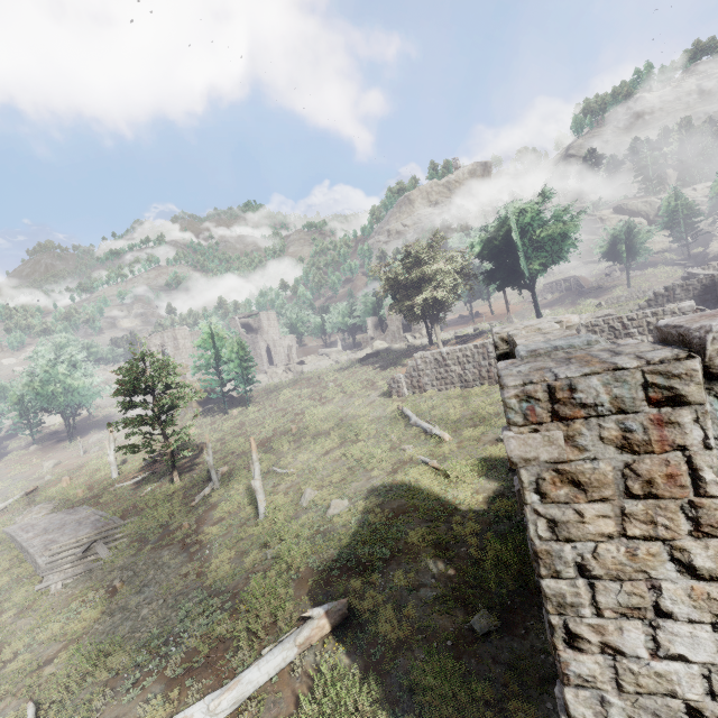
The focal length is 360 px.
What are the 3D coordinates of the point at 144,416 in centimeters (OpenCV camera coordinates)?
(-1400, 376, 2339)

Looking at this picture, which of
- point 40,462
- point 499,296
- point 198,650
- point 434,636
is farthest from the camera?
point 499,296

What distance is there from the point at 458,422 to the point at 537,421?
17484mm

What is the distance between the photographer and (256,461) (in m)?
16.4

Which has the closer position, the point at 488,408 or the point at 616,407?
the point at 616,407

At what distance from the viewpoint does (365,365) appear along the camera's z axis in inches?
1556

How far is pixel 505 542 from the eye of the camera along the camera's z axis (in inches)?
402

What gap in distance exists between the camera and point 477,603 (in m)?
8.47

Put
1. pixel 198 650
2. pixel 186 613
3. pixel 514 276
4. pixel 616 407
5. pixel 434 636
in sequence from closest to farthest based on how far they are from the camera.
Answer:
pixel 616 407 < pixel 434 636 < pixel 198 650 < pixel 186 613 < pixel 514 276

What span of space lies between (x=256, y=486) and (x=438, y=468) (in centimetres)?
823

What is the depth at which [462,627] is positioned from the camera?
26.3ft

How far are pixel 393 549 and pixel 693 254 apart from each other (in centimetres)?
7398

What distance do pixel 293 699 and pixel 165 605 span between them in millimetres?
7386

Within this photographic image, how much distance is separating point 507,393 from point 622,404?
0.78 meters

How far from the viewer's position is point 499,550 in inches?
374

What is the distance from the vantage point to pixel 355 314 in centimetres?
7469

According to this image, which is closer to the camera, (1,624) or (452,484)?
(452,484)

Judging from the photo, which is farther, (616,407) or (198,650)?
(198,650)

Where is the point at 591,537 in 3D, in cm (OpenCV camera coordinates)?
(184, 141, 283)

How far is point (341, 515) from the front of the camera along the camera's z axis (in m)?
13.3

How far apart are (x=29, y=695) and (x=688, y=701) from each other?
1575cm

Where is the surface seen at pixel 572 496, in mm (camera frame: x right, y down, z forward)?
(1686, 1084, 2832)

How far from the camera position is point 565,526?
2.88 m
